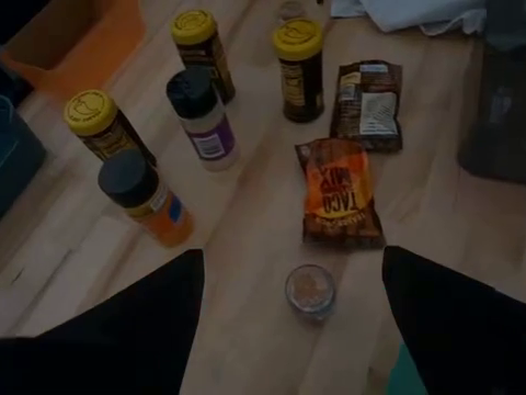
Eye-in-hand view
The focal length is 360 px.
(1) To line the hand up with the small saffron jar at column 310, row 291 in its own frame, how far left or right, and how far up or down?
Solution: right: 2.8 cm; down: 10.4 cm
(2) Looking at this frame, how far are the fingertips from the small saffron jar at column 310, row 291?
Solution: roughly 17.5 cm
